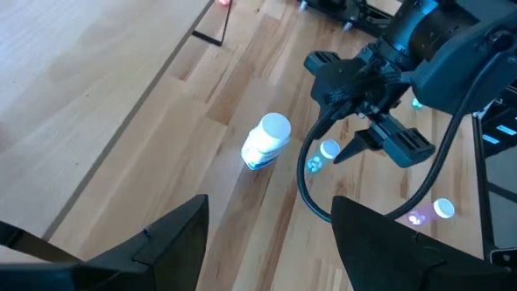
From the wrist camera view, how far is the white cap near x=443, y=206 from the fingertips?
Approximately 38.0 centimeters
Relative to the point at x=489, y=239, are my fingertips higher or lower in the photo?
Higher
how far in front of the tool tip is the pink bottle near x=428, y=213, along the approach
Approximately 25.9 centimeters
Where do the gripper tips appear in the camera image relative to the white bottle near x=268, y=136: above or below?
Below
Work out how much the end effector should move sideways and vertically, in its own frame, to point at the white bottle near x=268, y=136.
Right 1.1 centimeters; down 3.4 centimeters
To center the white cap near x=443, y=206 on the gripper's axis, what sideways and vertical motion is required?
Right 25.5 centimeters; down 13.6 centimeters
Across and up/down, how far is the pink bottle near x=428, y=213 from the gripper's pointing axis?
Right 24.5 centimeters; down 15.4 centimeters
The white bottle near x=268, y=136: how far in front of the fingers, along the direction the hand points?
Approximately 23.4 centimeters
